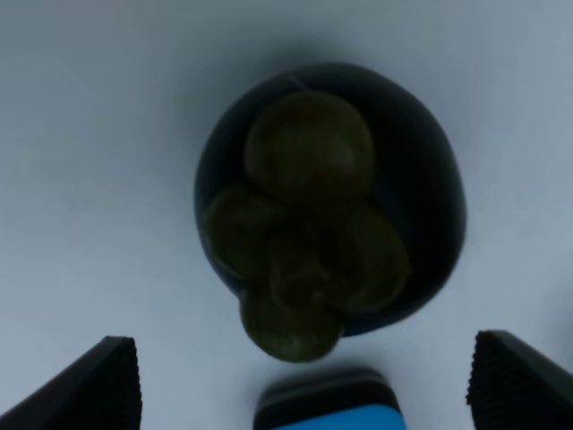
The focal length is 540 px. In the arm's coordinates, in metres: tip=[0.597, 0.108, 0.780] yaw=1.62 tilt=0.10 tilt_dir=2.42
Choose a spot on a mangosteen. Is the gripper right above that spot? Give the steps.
Mangosteen: pixel (361, 255)
Going straight down, the gripper lands at: (294, 281)
Error right in the picture ≈ 0.008 m
Error up in the picture ≈ 0.031 m
Picture right, in the arm's axes = (cos(yaw), sin(yaw)) = (cos(1.62), sin(1.62)) = (-0.049, 0.999)
Picture up, in the arm's axes = (-sin(yaw), cos(yaw)) = (-0.999, -0.049)
Move = error right * picture right + error up * picture up = 0.008 * (-0.049, 0.999) + 0.031 * (-0.999, -0.049) = (-0.031, 0.006) m
New position = tip + move = (0.597, 0.108) + (-0.031, 0.006) = (0.566, 0.114) m
Length of the move = sqrt((-0.031)^2 + 0.006^2) = 0.032 m
Lined up (within 0.02 m)? 0.032 >= 0.02, so no
